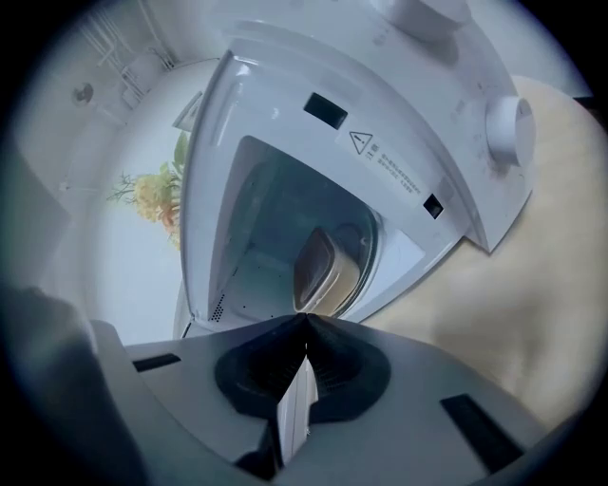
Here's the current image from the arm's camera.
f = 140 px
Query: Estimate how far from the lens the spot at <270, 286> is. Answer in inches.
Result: Close to 13.4 inches.
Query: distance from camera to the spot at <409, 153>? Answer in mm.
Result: That's 67 millimetres.
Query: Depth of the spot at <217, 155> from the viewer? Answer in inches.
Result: About 2.7 inches.
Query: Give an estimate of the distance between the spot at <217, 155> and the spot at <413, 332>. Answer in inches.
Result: Roughly 9.9 inches in a straight line.
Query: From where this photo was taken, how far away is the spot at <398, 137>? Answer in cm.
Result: 6.2 centimetres.
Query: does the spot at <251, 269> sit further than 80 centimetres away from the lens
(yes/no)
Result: no
